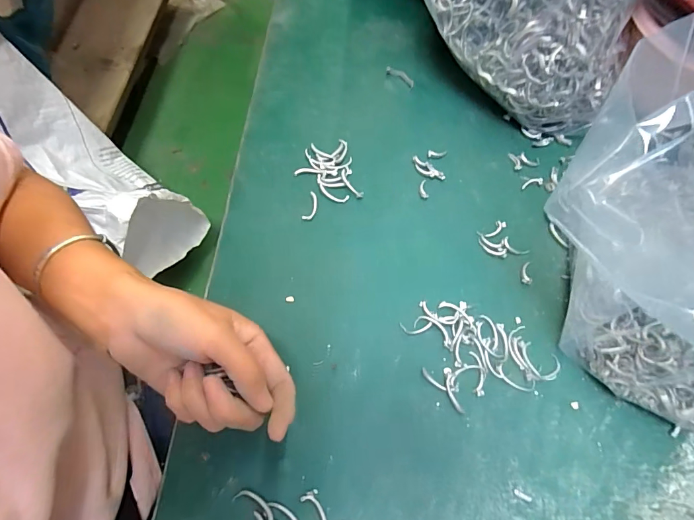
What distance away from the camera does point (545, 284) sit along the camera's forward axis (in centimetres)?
34.2

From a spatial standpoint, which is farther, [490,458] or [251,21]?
[251,21]

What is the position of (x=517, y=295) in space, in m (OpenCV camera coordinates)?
(0.140, 0.030, 0.335)

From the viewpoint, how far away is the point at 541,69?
1.177 ft

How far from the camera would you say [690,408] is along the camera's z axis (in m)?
0.279

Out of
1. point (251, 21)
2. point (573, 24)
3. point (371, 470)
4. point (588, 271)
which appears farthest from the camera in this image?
point (251, 21)

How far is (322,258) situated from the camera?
0.337m

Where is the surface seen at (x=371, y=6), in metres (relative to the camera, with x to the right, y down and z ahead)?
(0.027, -0.296, 0.471)

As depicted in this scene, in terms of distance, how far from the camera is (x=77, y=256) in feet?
0.850

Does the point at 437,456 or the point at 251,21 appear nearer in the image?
the point at 437,456

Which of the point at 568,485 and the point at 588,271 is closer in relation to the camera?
the point at 568,485

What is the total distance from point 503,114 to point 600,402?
279 millimetres

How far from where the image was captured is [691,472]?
293 millimetres

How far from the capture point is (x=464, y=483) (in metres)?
0.278

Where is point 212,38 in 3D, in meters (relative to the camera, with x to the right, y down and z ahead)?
(-0.490, -0.803, 1.432)

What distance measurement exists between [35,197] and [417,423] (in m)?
0.335

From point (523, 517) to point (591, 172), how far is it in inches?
8.98

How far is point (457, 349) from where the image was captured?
31.2 centimetres

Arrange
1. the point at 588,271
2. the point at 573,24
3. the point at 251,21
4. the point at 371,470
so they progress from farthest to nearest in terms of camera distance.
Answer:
the point at 251,21, the point at 573,24, the point at 588,271, the point at 371,470

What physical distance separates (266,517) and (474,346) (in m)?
0.192

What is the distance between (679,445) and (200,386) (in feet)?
1.115

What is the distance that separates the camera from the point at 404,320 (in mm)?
319

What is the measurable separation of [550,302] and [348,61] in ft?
1.043
